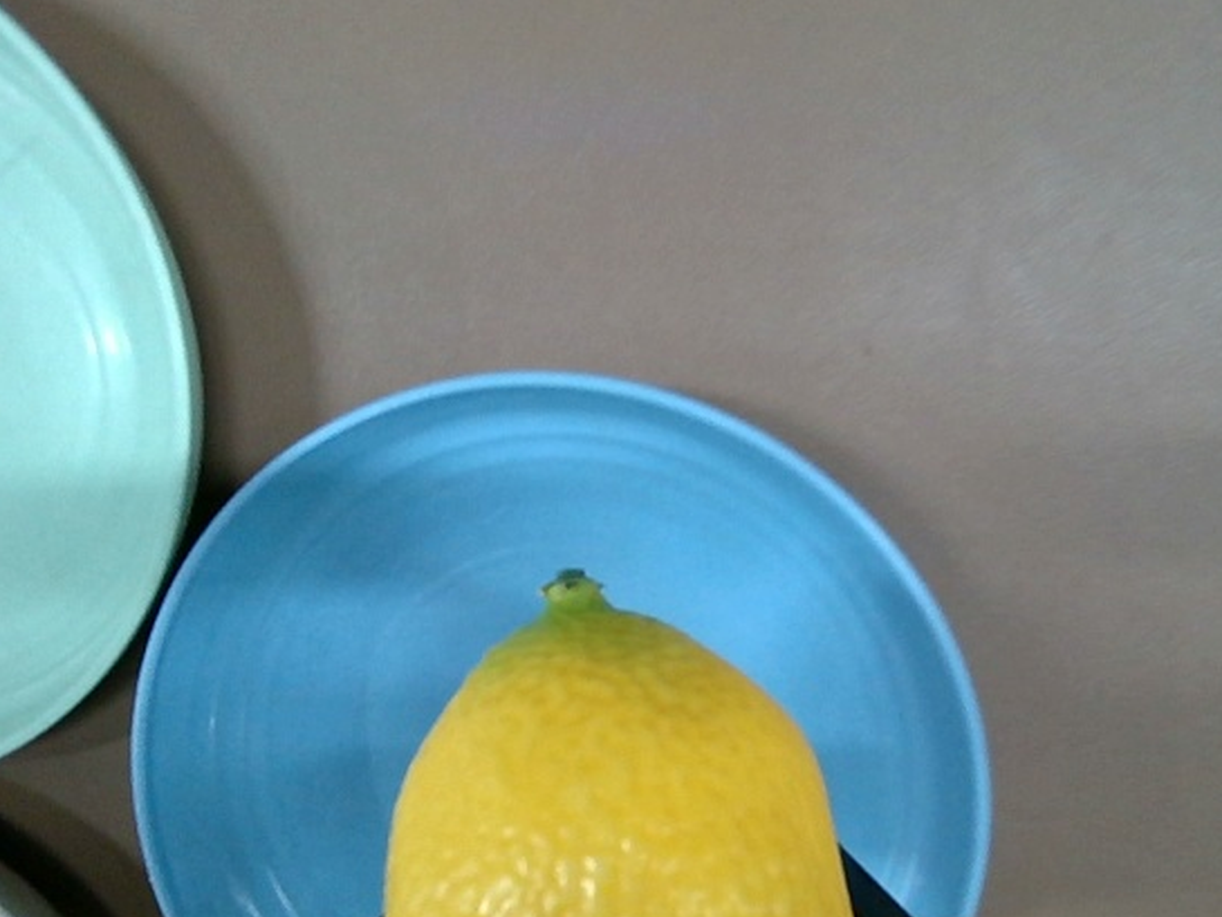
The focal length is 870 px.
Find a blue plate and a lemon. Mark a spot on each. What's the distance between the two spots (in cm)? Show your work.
Blue plate: at (355, 579), depth ≈ 20.7 cm
Lemon: at (617, 880), depth ≈ 9.5 cm
Offset in the image plane ≈ 8.0 cm
Depth offset = 20.7 - 9.5 = 11.2 cm
Straight-line distance = √(offset in the image plane² + depth offset²) = √(8.0² + 11.2²) = 13.8 cm
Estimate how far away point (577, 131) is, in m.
0.20
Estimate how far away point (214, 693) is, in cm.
20.4
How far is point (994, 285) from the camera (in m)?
0.20
